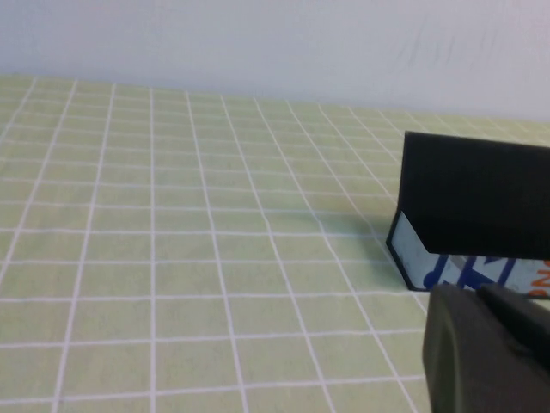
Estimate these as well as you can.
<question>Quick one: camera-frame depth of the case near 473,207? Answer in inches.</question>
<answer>In camera coordinates, the case near 473,207 has a depth of 17.2 inches.</answer>
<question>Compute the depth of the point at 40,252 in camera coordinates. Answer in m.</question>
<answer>The point at 40,252 sits 0.378 meters from the camera.</answer>
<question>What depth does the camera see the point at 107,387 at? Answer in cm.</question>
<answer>The point at 107,387 appears at a camera distance of 28.4 centimeters.</answer>
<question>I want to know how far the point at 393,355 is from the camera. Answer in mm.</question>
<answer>The camera is separated from the point at 393,355 by 338 millimeters.</answer>
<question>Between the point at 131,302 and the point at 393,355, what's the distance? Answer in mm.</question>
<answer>As the crow flies, the point at 131,302 to the point at 393,355 is 175 millimeters.</answer>
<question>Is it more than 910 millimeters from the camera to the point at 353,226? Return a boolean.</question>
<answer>false</answer>
